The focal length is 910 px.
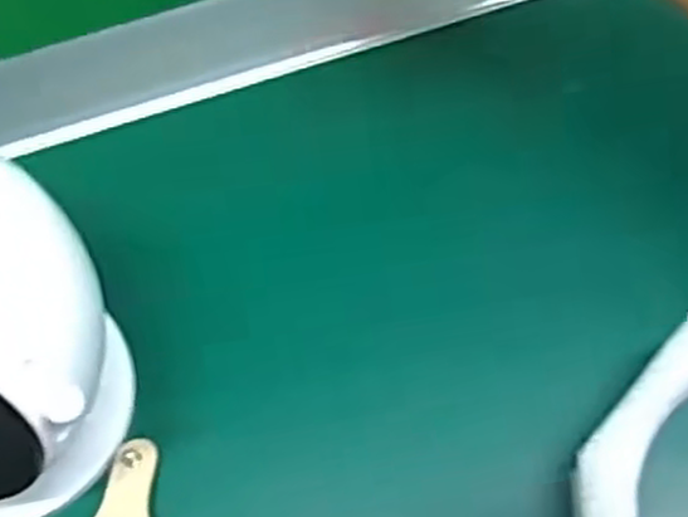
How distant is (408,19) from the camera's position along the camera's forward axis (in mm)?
378

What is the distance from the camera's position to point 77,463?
11.61 inches

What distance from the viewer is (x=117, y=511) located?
0.287 meters

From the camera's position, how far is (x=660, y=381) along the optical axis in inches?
9.77

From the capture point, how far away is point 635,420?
245 mm

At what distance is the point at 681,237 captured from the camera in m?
0.341

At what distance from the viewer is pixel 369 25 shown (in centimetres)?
37.9
